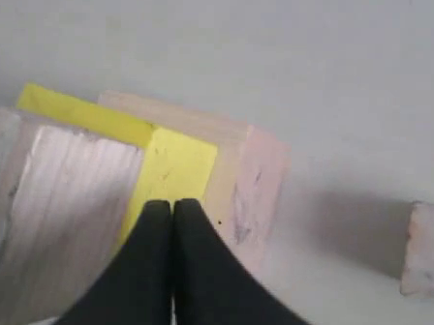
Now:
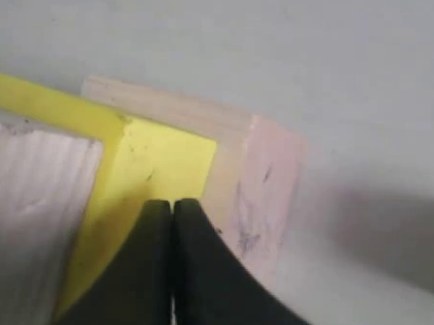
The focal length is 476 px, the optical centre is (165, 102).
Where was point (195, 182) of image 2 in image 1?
[200, 181]
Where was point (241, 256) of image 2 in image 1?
[237, 249]
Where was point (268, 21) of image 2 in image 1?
[256, 42]
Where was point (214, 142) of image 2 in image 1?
[216, 148]
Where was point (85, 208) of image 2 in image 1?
[129, 200]
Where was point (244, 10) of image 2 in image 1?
[235, 31]
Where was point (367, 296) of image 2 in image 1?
[340, 281]
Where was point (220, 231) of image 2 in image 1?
[219, 223]
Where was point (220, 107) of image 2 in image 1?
[222, 119]
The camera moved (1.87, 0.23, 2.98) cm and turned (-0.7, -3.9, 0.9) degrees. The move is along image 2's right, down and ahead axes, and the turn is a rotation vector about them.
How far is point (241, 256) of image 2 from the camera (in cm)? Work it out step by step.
Match in image 1: (237, 249)
Lens distortion: small
Without the rotation = (237, 249) rotated by (0.7, 3.9, -0.9) degrees = (272, 243)
Parallax in x = 272 − 241 = 31 px
Pixels from centre = 272 − 165 = 107 px
Depth = (focal length × move right − pixels from centre × move ahead) / parallax = (476 × 1.87 − 107 × 2.98) / 31 = (890.12 − 318.86) / 31 = 571.26 / 31 = 18.4 cm
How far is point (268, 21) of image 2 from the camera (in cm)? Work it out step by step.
Match in image 1: (256, 42)
Lens distortion: small
Without the rotation = (256, 42) rotated by (0.7, 3.9, -0.9) degrees = (289, 33)
Parallax in x = 289 − 268 = 21 px
Pixels from centre = 289 − 165 = 124 px
Depth = (focal length × move right − pixels from centre × move ahead) / parallax = (476 × 1.87 − 124 × 2.98) / 21 = (890.12 − 369.52) / 21 = 520.6 / 21 = 24.8 cm
